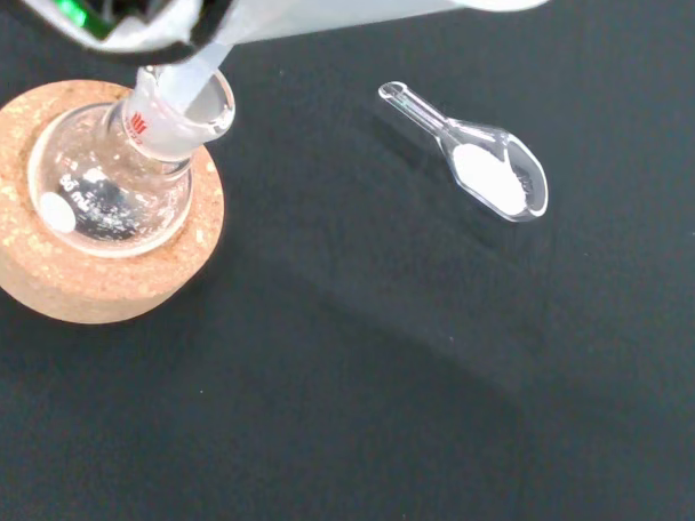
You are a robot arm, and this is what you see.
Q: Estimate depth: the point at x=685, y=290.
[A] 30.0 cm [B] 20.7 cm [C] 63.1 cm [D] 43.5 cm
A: [D] 43.5 cm
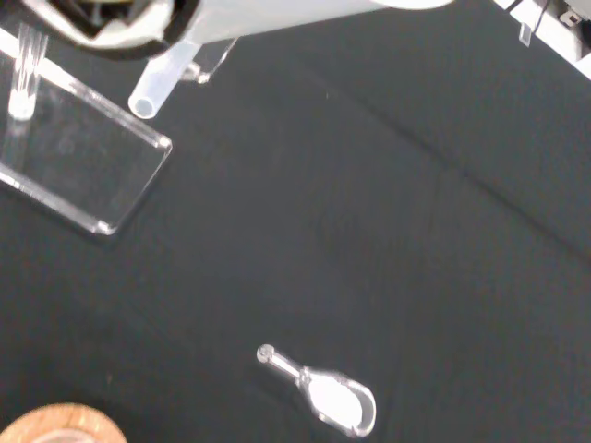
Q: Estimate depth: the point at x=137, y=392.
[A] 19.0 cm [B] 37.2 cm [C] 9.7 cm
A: [B] 37.2 cm
